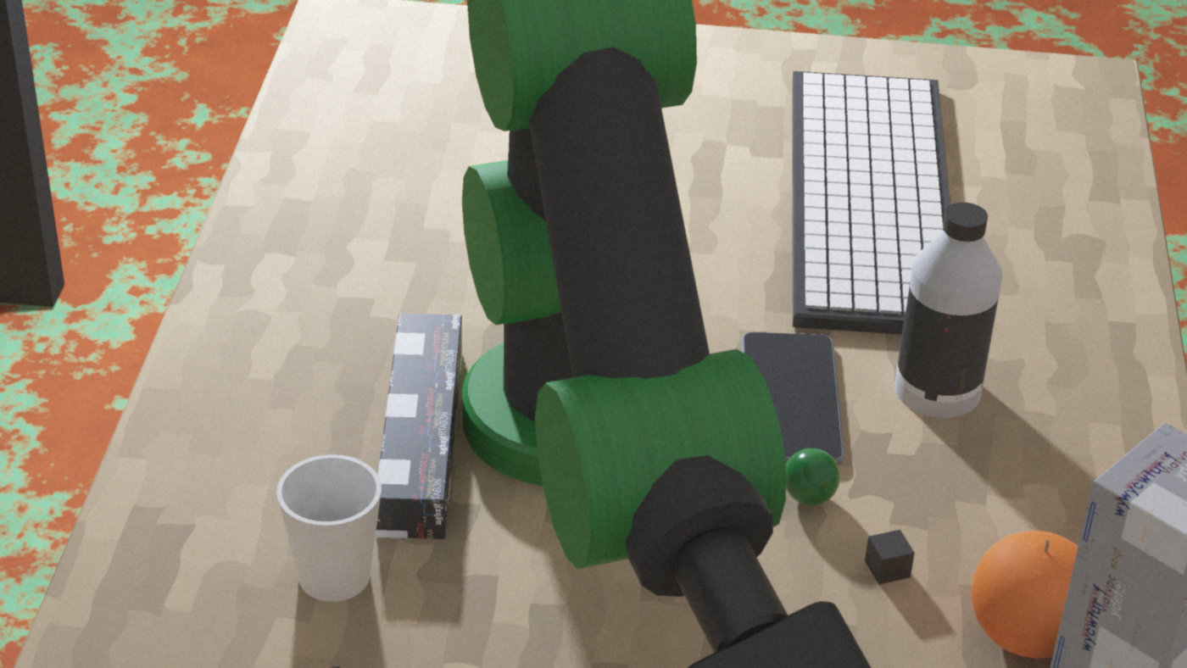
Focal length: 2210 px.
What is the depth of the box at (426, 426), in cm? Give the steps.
Actual size ≈ 4.9 cm
Opposite edges: (385, 422), (454, 429)
Apparent size = √((454 − 385)² + (429 − 422)²) = 69 px
Distance from the camera = focal length × actual size / apparent size = 2210 × 4.9 / 69 = 156.9 cm
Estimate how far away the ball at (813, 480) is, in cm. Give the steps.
Actual size ≈ 3.9 cm
Opposite edges: (813, 448), (813, 504)
Apparent size = 504 − 448 = 56 px
Distance from the camera = focal length × actual size / apparent size = 2210 × 3.9 / 56 = 153.9 cm
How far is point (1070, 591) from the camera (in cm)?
133.0
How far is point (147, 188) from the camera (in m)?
2.887
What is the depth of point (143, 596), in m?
1.458
